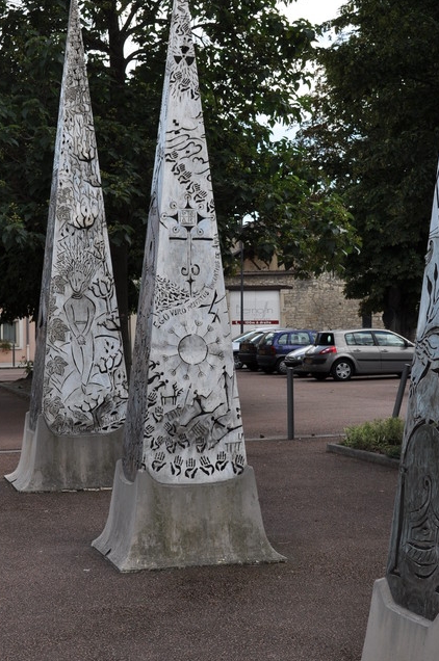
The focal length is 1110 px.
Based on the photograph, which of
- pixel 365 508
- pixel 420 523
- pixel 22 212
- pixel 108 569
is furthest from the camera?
pixel 22 212

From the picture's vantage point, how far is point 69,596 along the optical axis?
266 inches

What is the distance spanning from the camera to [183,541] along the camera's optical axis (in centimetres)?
753

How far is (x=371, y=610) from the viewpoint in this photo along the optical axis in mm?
4316

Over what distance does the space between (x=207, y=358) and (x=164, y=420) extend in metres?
0.54

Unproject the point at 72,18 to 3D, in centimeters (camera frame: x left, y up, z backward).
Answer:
(157, 333, -1183)

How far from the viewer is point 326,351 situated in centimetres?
3243

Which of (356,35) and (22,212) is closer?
(356,35)

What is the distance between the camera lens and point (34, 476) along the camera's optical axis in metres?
11.0

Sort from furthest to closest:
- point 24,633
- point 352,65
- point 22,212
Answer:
point 22,212 → point 352,65 → point 24,633

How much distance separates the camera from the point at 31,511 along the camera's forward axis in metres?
9.89

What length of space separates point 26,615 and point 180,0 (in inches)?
185

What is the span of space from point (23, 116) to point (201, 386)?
33.5ft

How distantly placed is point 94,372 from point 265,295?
154 ft

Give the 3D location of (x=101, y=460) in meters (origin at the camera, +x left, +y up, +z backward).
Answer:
(1.18, -1.30, -11.10)

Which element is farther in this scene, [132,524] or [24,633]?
[132,524]

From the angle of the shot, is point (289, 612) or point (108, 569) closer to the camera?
point (289, 612)

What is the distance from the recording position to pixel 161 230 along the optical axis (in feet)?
25.5

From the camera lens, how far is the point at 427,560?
404 cm

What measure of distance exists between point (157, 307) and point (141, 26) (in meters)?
12.7

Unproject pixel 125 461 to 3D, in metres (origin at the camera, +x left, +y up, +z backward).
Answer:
(0.69, -0.97, -8.15)

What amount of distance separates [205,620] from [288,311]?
2077 inches

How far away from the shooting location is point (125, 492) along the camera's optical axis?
785cm
